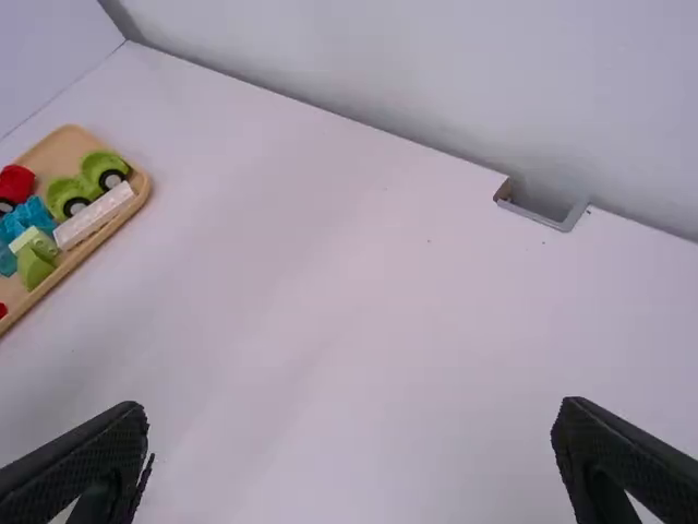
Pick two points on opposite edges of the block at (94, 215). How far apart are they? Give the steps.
True size ≈ 9.7 cm
Edges: (56, 242), (132, 190)
Size in the image = sqrt((132 - 56)^2 + (242 - 190)^2) = 92 px
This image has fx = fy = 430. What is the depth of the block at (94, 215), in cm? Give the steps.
Distance = focal length * true size / size in the image = 430 * 9.7 / 92 = 45.3 cm
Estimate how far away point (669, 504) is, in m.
0.062
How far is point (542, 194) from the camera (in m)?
0.358
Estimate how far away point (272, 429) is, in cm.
29.8
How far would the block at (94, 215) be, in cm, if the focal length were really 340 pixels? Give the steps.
Distance = focal length * true size / size in the image = 340 * 9.7 / 92 = 35.8 cm
